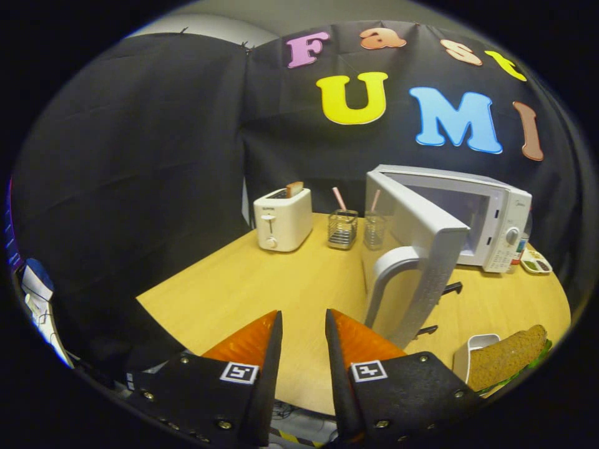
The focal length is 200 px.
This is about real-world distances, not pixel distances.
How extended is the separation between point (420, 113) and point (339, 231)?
613mm

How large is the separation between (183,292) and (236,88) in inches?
43.70

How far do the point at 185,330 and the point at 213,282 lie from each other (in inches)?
7.23

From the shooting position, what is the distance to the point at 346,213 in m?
0.638

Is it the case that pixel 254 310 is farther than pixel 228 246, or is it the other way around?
pixel 228 246

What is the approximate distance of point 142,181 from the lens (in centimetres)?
60.6

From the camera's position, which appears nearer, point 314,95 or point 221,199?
point 314,95

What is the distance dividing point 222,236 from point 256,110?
0.765 metres

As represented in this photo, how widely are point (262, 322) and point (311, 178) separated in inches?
33.07

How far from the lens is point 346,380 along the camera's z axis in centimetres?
5.8

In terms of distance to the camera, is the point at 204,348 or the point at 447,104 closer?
the point at 204,348

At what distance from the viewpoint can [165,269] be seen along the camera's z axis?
0.735m

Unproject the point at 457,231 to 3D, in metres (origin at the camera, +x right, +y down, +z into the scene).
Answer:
(0.107, 0.004, 0.109)

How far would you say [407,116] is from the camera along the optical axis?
597 millimetres

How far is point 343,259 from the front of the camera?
518 mm

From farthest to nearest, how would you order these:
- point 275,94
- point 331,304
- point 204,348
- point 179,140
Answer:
point 275,94, point 179,140, point 331,304, point 204,348

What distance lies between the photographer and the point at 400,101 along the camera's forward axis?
58.5cm

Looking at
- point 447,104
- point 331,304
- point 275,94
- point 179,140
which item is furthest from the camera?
point 275,94

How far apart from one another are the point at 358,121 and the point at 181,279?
2.921 ft

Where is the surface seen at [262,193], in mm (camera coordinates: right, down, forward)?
(-192, -190, 1051)

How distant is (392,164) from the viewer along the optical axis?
702mm

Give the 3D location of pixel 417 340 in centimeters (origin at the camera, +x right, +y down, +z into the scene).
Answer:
(18.6, 20.9, 23.4)

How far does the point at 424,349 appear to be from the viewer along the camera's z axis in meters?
0.210
